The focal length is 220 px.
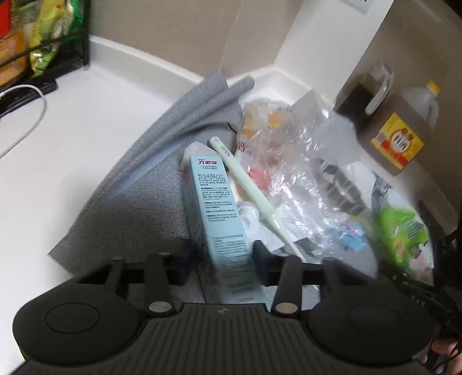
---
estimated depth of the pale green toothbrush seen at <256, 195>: 20.2 cm.
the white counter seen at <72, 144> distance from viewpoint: 20.9 cm.
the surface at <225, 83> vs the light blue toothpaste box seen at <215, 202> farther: The surface at <225, 83>.
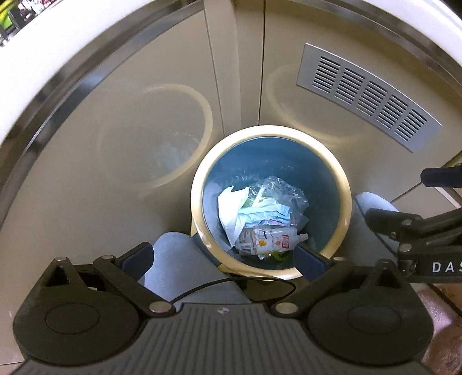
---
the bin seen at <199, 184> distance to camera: 36.0 cm.
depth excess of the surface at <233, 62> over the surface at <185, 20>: 14.3 cm.
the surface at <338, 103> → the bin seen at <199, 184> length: 26.9 cm.
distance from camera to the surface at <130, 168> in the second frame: 26.8 cm.
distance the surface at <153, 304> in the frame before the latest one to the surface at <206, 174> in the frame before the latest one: 11.9 cm.
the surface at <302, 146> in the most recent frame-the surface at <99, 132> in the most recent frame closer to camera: The surface at <99, 132> in the most recent frame.
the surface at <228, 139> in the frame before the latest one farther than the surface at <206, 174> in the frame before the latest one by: 8.9 cm.
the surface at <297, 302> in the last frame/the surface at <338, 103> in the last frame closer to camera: The surface at <297, 302> in the last frame.
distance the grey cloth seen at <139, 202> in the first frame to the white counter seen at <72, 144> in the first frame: 13.1 cm.
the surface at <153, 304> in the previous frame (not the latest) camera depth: 6.2 cm.
